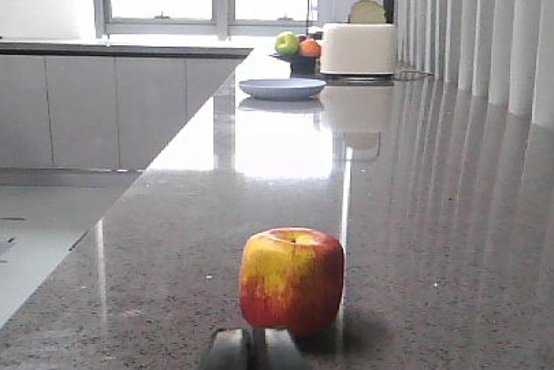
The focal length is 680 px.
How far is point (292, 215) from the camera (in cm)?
70.0
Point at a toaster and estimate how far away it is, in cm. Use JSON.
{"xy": [356, 47], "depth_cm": 209.4}
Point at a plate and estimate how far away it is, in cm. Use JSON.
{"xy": [282, 89], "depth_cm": 161.1}
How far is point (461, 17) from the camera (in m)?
1.862
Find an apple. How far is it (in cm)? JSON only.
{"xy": [293, 281], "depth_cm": 40.9}
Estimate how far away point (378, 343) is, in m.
0.428
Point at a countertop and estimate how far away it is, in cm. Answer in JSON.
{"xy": [473, 355], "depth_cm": 41.6}
